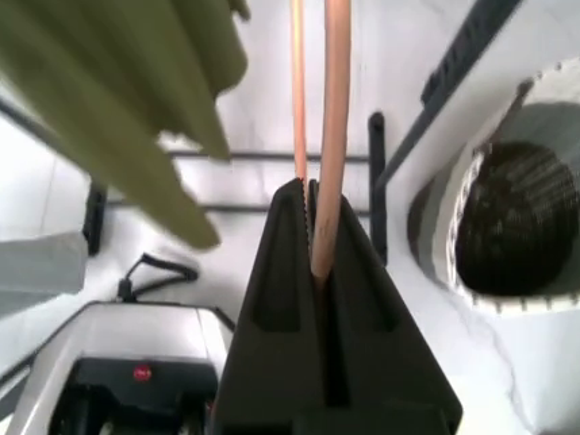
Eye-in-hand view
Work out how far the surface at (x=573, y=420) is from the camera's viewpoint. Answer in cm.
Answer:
Approximately 101.0 cm.
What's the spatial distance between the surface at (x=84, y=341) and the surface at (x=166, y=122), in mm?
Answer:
Approximately 478 mm.
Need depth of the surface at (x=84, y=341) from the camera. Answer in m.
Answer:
Approximately 0.777 m.
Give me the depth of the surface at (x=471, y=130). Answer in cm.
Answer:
Approximately 114.7 cm.
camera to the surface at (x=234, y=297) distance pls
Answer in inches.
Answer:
Approximately 41.8 in.
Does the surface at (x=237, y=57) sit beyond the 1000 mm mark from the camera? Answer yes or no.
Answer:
No.
